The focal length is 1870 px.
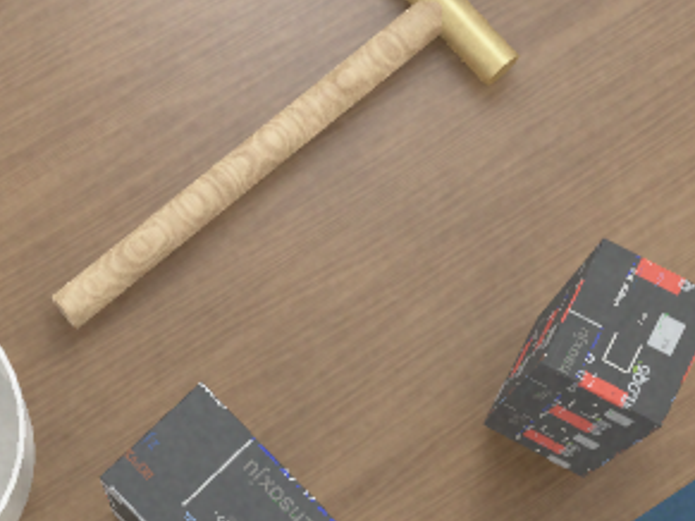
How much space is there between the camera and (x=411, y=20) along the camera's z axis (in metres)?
1.151

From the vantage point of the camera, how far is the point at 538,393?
3.245 feet

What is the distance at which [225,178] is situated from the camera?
111.7 cm

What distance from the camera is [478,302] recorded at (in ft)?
3.732

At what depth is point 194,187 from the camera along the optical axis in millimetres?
1117
